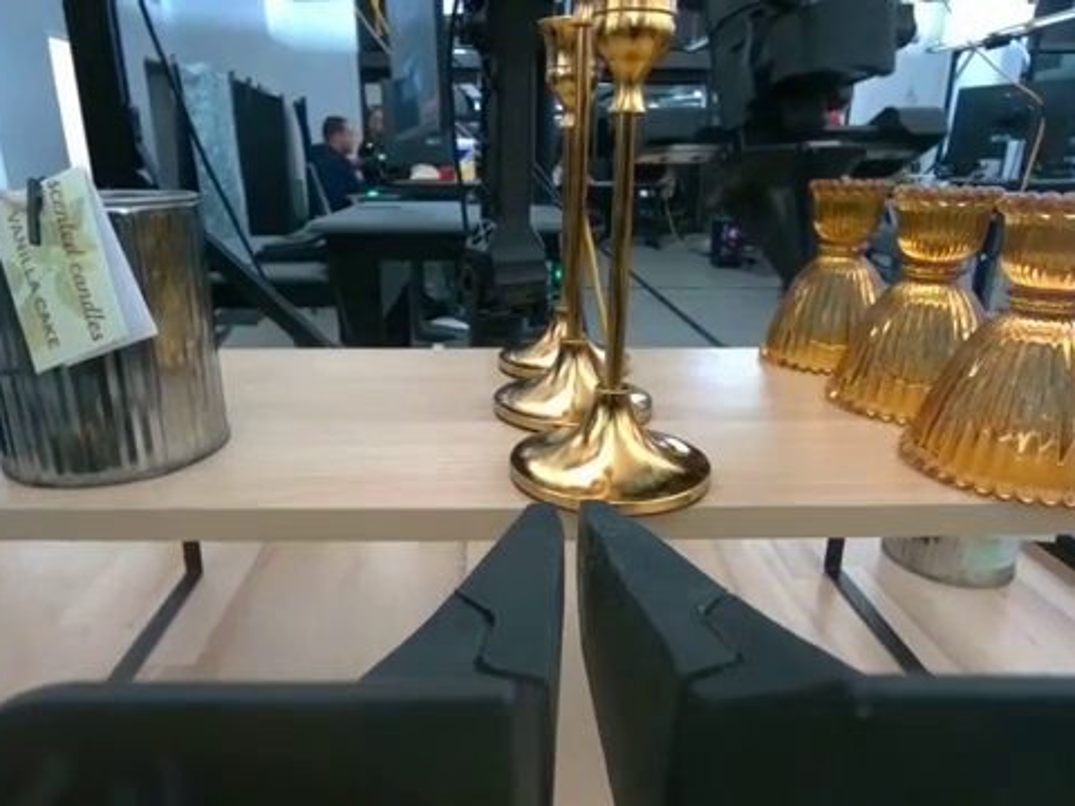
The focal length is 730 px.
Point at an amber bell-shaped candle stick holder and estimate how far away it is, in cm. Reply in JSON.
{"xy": [1017, 433], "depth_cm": 23.5}
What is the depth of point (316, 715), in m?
0.035
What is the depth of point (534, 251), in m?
0.687
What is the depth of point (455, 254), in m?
1.146
